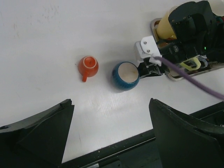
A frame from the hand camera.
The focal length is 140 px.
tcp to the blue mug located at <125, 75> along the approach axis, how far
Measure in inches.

Approx. 7.6 inches.

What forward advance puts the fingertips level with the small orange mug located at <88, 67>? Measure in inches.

About 8.1 inches, forward only.

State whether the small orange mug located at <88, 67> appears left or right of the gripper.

left

